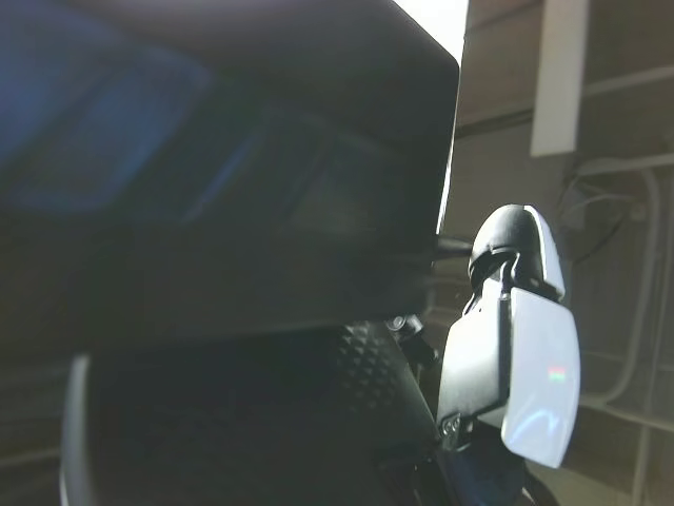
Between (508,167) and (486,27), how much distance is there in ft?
3.237

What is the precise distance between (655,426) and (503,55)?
242.7 cm

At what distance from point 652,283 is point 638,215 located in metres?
0.385

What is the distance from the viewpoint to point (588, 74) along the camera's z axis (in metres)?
1.879

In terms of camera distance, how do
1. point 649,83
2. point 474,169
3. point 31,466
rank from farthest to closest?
point 474,169, point 649,83, point 31,466

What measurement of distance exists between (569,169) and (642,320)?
3.168 feet

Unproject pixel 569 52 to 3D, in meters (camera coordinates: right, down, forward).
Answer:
(1.150, -1.175, 1.773)

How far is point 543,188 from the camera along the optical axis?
2.107 meters

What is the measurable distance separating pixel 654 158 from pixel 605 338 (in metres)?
1.037

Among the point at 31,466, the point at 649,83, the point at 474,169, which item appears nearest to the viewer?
the point at 31,466

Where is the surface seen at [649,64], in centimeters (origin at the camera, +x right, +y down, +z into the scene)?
(153.9, -108.9, 171.7)

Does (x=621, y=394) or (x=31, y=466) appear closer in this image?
(x=31, y=466)

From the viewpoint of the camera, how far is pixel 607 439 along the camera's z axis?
211.4 centimetres

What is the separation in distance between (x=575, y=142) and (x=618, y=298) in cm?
94.9

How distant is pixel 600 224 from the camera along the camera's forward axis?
2.004m

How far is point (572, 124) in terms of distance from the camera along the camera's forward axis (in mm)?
1763

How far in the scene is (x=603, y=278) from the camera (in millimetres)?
2052

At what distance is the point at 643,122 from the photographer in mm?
1770

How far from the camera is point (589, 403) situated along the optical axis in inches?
84.65

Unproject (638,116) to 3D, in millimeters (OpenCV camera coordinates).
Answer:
(1525, -847, 1780)

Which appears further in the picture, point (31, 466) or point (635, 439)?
point (635, 439)

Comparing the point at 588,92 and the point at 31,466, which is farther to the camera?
the point at 588,92

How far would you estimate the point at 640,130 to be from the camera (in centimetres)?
178.2
